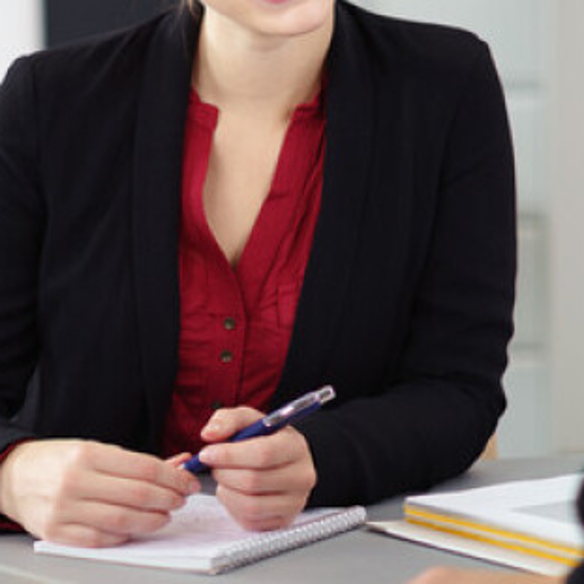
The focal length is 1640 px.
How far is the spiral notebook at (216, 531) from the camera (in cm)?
132.1
